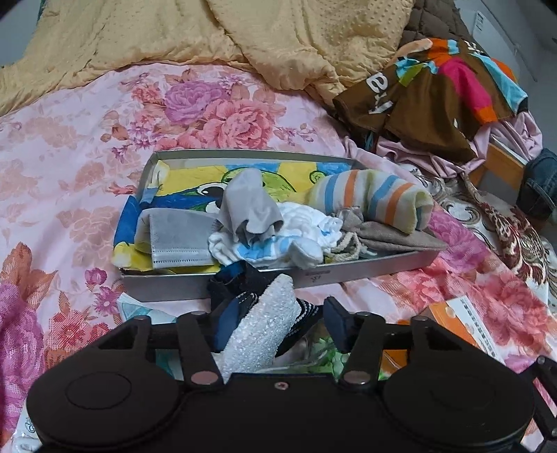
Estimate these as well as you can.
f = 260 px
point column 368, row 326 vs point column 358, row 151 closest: Point column 368, row 326
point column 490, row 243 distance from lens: 31.6 cm
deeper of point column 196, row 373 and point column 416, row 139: Point column 416, row 139
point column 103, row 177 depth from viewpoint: 28.2 cm
